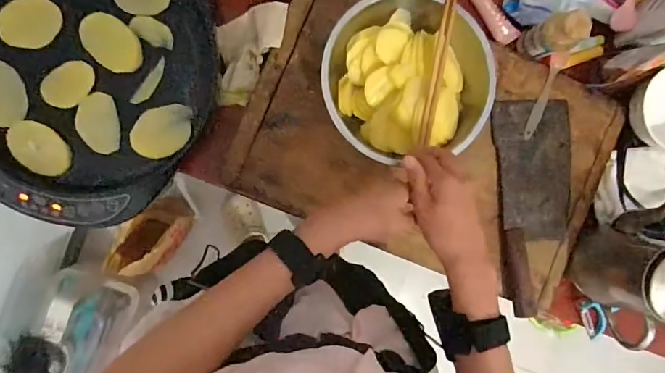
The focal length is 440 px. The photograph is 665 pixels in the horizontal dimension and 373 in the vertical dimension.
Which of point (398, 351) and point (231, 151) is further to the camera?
point (231, 151)

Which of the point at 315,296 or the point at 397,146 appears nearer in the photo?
the point at 315,296

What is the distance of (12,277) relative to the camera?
1.063 m

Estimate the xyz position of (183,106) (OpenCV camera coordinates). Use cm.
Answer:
(-19.5, -10.5, 58.6)

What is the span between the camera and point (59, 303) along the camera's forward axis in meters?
1.031

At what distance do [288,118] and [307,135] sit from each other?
33 millimetres

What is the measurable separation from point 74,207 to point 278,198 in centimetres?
26.0

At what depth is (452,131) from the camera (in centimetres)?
57.2

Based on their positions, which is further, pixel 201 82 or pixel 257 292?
pixel 201 82

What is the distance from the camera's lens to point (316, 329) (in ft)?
1.429

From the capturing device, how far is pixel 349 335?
0.441m

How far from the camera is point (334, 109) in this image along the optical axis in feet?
1.753

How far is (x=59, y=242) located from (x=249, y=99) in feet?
2.776

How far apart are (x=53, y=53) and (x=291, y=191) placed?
35.1 centimetres

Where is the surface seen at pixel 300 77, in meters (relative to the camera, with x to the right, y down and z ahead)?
(-0.043, -0.150, 0.603)

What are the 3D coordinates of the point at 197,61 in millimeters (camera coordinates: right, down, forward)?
(-180, -168, 596)

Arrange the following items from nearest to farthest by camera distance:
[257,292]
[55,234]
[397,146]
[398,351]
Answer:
1. [257,292]
2. [398,351]
3. [397,146]
4. [55,234]

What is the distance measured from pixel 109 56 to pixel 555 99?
614 mm

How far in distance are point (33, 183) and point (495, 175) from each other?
2.012ft

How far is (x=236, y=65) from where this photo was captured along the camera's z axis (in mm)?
595

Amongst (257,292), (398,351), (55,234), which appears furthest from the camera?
(55,234)

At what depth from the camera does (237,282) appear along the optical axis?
1.208ft

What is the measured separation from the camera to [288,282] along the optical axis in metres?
0.386
